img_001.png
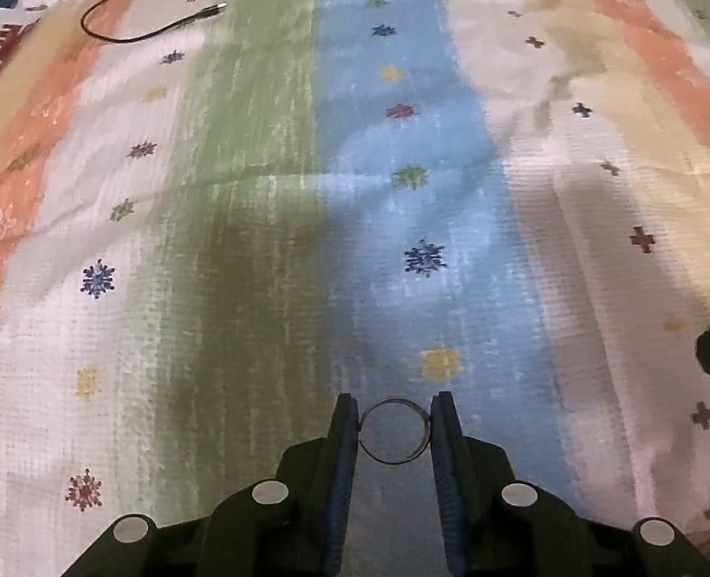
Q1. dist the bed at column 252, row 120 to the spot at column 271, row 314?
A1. 15.2 cm

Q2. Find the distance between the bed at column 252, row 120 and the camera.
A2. 30.2 cm

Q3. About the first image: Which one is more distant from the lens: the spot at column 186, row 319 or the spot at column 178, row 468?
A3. the spot at column 186, row 319

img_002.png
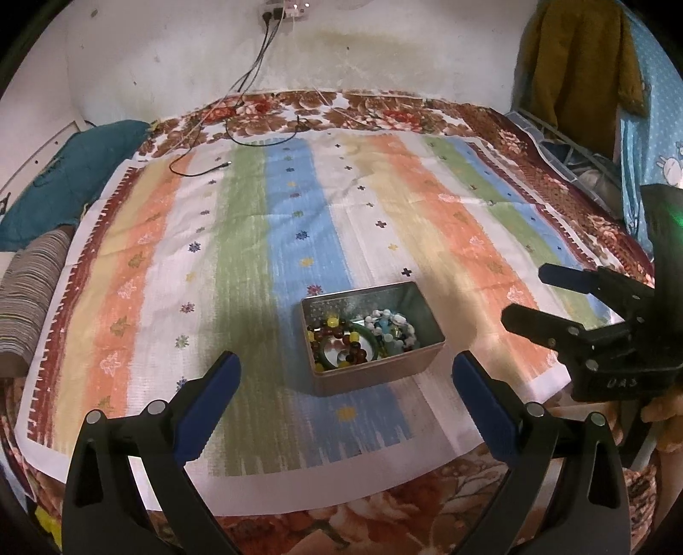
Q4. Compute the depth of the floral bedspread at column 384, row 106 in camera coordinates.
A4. 83.5 cm

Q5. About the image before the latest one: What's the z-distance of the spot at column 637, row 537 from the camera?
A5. 5.6 cm

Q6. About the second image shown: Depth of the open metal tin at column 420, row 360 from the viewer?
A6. 26.5 cm

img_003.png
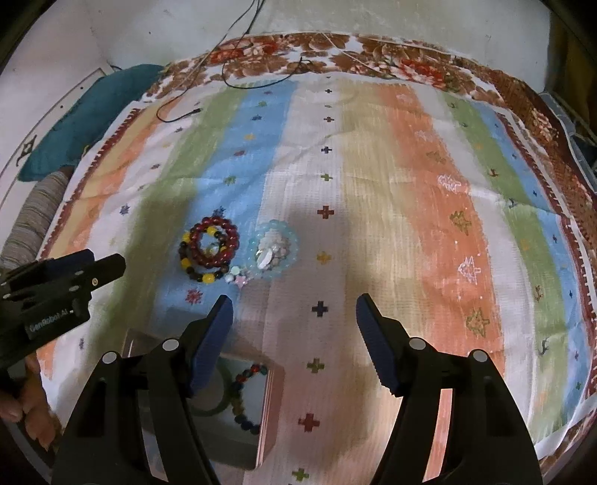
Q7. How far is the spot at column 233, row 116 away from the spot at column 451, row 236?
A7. 44.8 cm

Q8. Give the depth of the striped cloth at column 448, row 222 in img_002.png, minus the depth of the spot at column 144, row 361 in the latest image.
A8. 42.4 cm

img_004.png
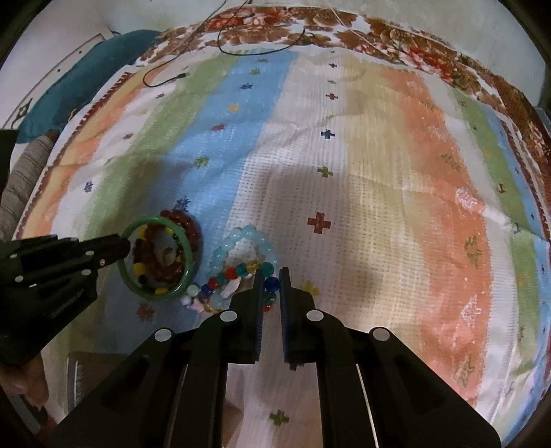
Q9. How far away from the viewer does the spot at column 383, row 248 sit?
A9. 16.9 cm

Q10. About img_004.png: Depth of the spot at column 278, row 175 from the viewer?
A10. 20.8 cm

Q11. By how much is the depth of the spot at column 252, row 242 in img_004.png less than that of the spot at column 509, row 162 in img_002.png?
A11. 62.4 cm

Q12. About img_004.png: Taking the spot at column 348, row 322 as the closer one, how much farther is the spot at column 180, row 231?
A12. 3.3 cm

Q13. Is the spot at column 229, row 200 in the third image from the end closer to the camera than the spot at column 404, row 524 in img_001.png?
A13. nope

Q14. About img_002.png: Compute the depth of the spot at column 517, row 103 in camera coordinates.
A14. 92.4 cm

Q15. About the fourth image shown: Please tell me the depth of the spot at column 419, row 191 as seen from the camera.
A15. 19.1 cm

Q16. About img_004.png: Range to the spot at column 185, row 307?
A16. 16.3 cm

